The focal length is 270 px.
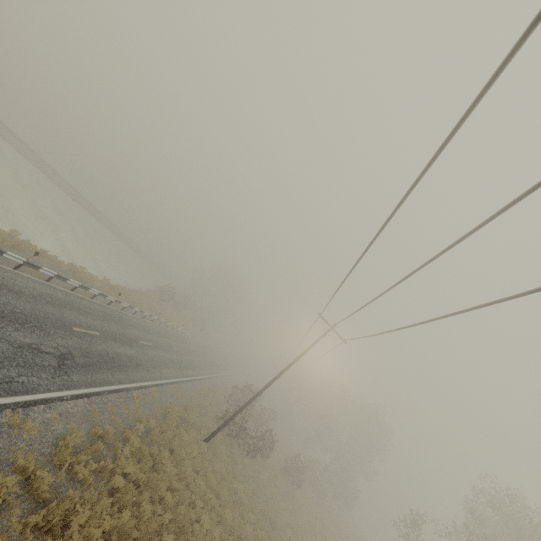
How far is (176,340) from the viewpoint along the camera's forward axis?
31.6 metres

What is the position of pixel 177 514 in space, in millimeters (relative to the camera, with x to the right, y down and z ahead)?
(-3521, 9192, 10195)

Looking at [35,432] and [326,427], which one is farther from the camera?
[326,427]

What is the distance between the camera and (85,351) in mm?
13344

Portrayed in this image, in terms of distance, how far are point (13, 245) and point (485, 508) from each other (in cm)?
3463

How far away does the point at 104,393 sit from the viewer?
12.5m

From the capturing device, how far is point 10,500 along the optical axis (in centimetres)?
629

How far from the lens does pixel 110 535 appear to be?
308 inches

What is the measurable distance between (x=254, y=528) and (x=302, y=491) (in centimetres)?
1751

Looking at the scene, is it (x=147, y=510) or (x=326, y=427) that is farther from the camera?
(x=326, y=427)

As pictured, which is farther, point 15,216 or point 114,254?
point 114,254

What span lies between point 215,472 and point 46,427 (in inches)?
424

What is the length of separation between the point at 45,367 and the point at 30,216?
19353 mm

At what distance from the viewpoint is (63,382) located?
10.6 m

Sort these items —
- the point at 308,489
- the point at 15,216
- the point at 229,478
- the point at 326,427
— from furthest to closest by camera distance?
the point at 326,427 → the point at 308,489 → the point at 15,216 → the point at 229,478

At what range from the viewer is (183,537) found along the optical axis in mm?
10578

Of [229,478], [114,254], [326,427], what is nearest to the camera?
[229,478]

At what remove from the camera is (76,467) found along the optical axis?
830 centimetres
